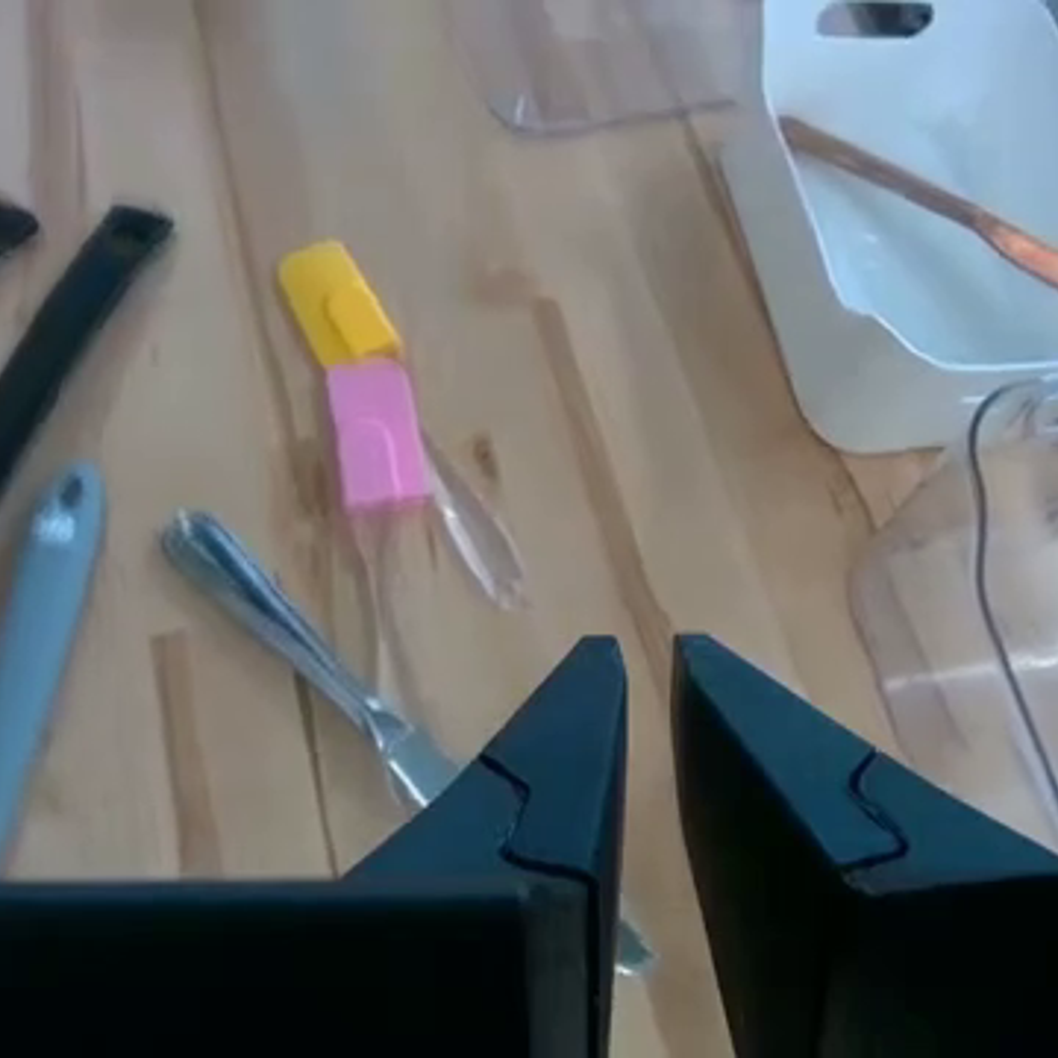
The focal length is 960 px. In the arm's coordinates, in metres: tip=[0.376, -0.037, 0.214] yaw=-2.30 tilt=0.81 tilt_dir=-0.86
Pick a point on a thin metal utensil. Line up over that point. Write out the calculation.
Thin metal utensil: at (207, 553)
Where the gripper would land: (508, 874)
Error right in the image ≈ -0.108 m
Error up in the image ≈ 0.101 m
Image right, in the arm's axes = (cos(yaw), sin(yaw)) = (cos(-2.30), sin(-2.30)) = (-0.666, -0.746)
Image up, in the arm's axes = (-sin(yaw), cos(yaw)) = (0.746, -0.666)
Move = error right · image right + error up · image up = -0.108 · (-0.666, -0.746) + 0.101 · (0.746, -0.666) = (0.147, 0.013) m
Target = tip + move = (0.376, -0.037) + (0.147, 0.013) = (0.523, -0.024) m
Length of the move = √(0.147² + 0.013²) = 0.148 m
Lined up already (within 0.02 m)? 0.148 ≥ 0.02, so no
